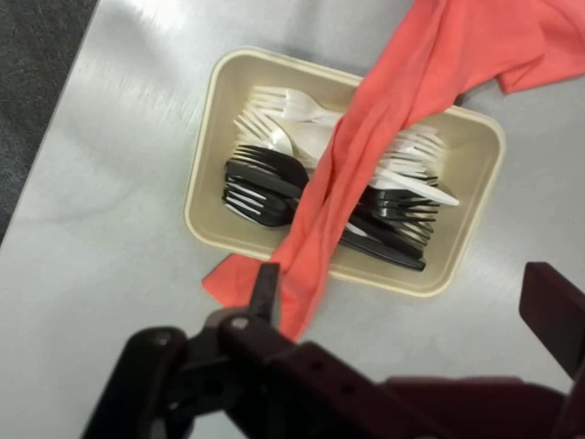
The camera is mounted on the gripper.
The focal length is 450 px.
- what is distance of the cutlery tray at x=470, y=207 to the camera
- ~36.8 cm
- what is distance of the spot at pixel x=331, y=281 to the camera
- ~42.7 cm
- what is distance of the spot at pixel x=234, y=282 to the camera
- ~41.1 cm
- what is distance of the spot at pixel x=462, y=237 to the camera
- ~37.5 cm
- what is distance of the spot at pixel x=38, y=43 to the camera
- ~105.6 cm
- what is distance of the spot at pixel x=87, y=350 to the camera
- ~44.5 cm
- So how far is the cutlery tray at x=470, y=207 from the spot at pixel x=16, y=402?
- ~48.1 cm
